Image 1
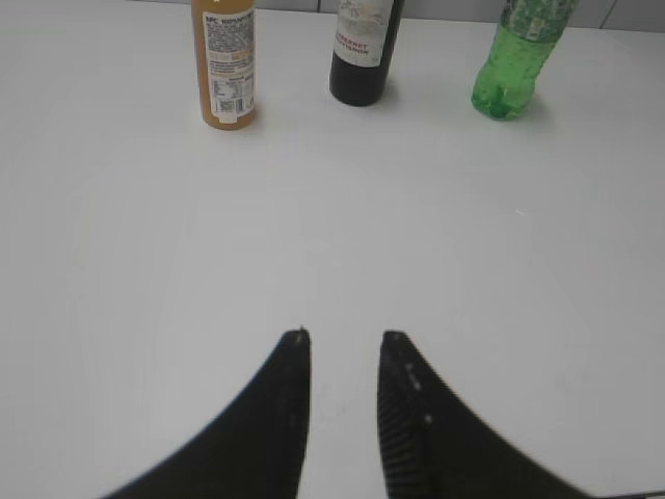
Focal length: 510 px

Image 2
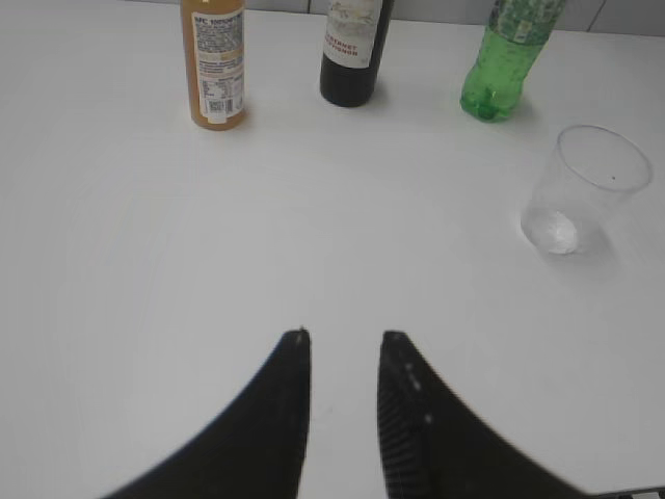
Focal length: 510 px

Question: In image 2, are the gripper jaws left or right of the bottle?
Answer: left

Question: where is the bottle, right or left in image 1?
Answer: right

